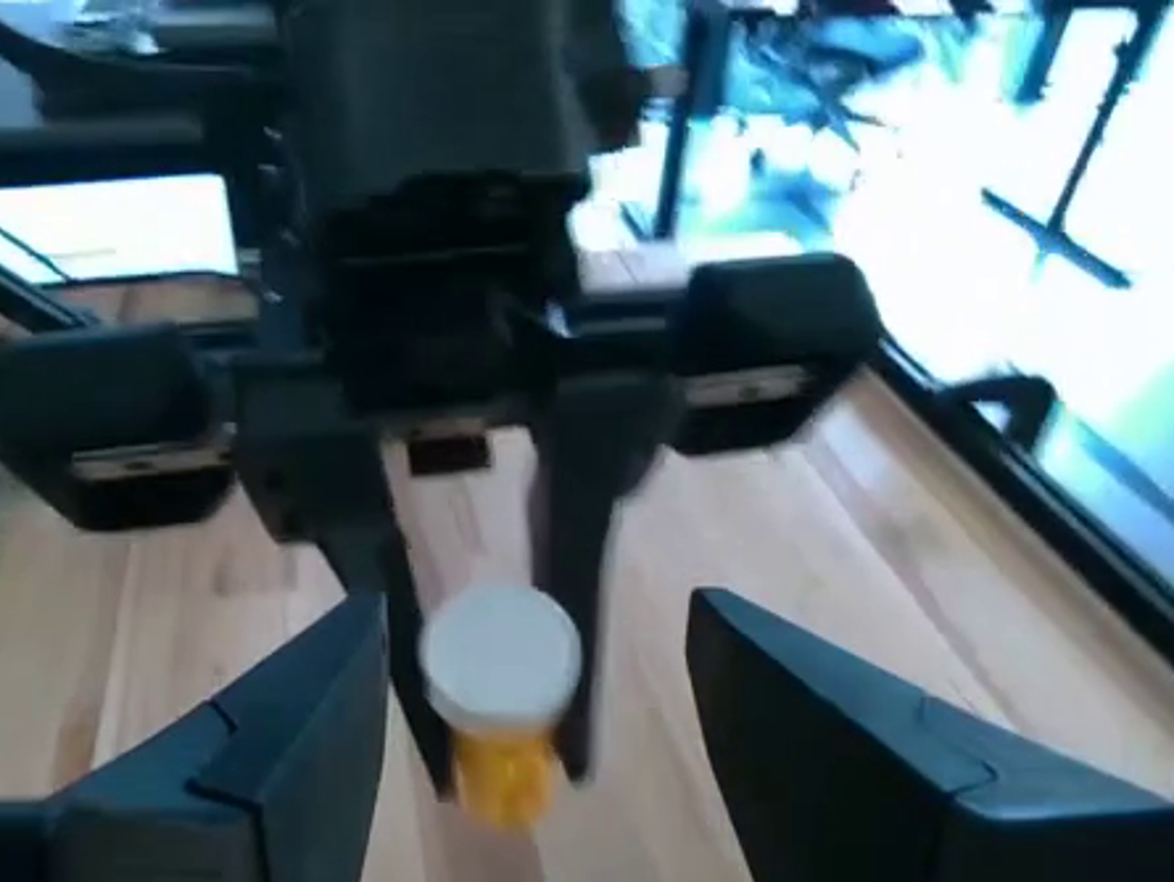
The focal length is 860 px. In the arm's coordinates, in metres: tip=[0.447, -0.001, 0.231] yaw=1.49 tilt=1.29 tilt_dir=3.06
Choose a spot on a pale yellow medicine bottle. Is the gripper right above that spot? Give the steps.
Pale yellow medicine bottle: pixel (497, 645)
Going straight down, the gripper lands at: (543, 735)
Error right in the image ≈ -0.006 m
Error up in the image ≈ 0.016 m
Image right, in the arm's axes = (cos(yaw), sin(yaw)) = (cos(1.49), sin(1.49)) = (0.081, 0.997)
Image up, in the arm's axes = (-sin(yaw), cos(yaw)) = (-0.997, 0.081)
Move = error right × image right + error up × image up = -0.006 × (0.081, 0.997) + 0.016 × (-0.997, 0.081) = (-0.016, -0.005) m
Goal = tip + move = (0.447, -0.001) + (-0.016, -0.005) = (0.431, -0.006) m
Length of the move = √((-0.016)² + (-0.005)²) = 0.017 m
Lined up (within 0.02 m)? 0.017 < 0.02, so yes
